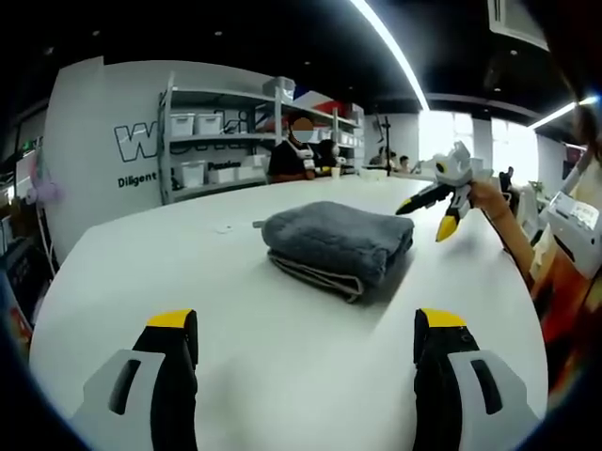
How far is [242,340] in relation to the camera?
0.149 meters

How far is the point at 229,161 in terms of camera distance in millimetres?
2735

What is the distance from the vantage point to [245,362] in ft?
0.415

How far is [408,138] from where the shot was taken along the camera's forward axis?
204.29 inches

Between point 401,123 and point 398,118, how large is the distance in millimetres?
186

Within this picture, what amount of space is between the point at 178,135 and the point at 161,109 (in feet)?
2.605

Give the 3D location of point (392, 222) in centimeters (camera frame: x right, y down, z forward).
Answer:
(12.9, -0.4, 27.2)

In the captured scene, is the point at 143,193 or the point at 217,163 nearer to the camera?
the point at 143,193

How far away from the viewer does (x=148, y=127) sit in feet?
5.462

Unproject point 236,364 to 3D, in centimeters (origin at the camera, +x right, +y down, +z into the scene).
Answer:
(-5.4, 11.1, 12.4)

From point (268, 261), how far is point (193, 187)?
2059 millimetres

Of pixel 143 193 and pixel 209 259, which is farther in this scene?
pixel 143 193

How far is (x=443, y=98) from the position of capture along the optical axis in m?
3.555

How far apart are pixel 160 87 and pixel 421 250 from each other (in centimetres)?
304.7

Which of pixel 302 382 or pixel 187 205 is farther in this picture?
pixel 187 205

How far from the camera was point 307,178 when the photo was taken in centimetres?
151.5

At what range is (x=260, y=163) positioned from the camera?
8.148 ft
